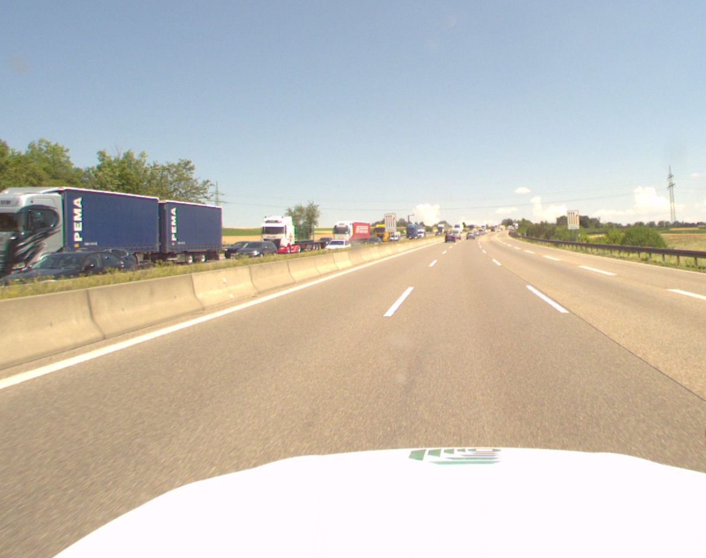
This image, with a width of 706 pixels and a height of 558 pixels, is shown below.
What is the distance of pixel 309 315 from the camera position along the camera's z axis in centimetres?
1176

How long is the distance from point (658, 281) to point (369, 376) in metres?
14.2

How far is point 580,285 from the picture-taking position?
640 inches

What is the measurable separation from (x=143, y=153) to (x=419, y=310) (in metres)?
79.1

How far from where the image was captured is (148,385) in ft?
21.8

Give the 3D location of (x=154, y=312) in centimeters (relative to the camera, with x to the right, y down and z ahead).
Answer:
(-353, 55, 1140)

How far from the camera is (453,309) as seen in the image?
11910 millimetres

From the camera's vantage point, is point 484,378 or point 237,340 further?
point 237,340

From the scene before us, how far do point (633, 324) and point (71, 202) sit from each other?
26022 mm

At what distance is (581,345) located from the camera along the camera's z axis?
7.49 m

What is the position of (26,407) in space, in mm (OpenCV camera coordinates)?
(-2910, 1140, 5929)

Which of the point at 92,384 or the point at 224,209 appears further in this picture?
the point at 224,209

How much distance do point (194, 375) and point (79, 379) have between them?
1.25 meters

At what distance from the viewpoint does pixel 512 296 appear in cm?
1387

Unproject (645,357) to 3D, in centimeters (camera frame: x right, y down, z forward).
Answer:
(367, 98, 664)

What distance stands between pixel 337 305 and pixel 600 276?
35.3 feet

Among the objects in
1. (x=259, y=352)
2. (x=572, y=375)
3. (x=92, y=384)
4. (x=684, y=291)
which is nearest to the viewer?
(x=572, y=375)

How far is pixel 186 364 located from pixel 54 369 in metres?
1.54

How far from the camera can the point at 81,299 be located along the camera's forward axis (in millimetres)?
9570

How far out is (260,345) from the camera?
8749 mm

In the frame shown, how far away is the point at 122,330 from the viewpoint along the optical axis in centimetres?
1017

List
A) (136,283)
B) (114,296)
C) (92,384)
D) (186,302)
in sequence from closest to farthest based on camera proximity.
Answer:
(92,384)
(114,296)
(136,283)
(186,302)

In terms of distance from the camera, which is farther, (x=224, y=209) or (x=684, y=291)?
(x=224, y=209)
